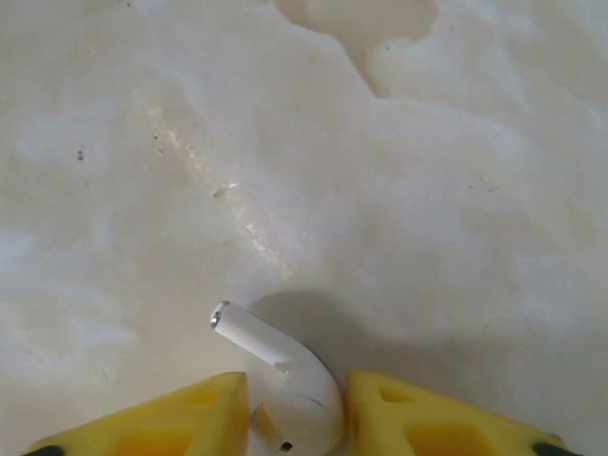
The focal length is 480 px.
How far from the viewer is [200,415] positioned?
0.242 ft

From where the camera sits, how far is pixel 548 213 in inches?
3.84

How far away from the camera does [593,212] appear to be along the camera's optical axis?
9.7 cm

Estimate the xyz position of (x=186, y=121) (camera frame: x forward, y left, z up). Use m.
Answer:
(0.106, 0.026, 0.024)

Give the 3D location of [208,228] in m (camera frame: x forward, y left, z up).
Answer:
(0.102, 0.020, 0.000)

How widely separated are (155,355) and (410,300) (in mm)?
53

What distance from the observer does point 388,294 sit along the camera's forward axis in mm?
97

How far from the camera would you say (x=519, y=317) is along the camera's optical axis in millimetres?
95

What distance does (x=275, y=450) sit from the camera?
0.092 meters

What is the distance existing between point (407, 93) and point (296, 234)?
0.127ft

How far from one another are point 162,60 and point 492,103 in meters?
0.074

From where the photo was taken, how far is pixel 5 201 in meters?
0.106

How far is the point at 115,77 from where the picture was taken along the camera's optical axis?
0.356ft

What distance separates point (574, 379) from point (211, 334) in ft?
0.235

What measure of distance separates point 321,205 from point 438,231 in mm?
25

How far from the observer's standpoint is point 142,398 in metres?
0.098

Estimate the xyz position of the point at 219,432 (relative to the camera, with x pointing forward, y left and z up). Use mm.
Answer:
(69, 12, -29)
